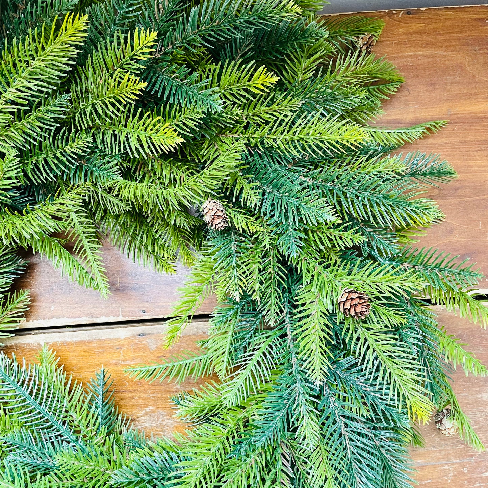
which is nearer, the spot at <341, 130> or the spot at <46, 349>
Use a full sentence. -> Of the spot at <341, 130> and the spot at <46, 349>, the camera is closer to the spot at <341, 130>.
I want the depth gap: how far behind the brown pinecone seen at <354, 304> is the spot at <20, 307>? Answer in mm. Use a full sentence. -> The depth of the spot at <20, 307> exceeds that of the brown pinecone seen at <354, 304> by 90 mm.
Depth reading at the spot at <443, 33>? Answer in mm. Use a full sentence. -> The z-distance from the camera to the spot at <443, 33> is 527 mm.
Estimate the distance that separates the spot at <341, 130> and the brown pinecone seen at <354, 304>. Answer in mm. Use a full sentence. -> The Euclidean distance from the spot at <341, 130> to the brown pinecone seen at <354, 304> measures 144 mm.
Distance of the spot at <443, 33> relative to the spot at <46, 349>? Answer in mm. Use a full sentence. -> A straight line from the spot at <46, 349> to the spot at <443, 33> would be 515 mm long.
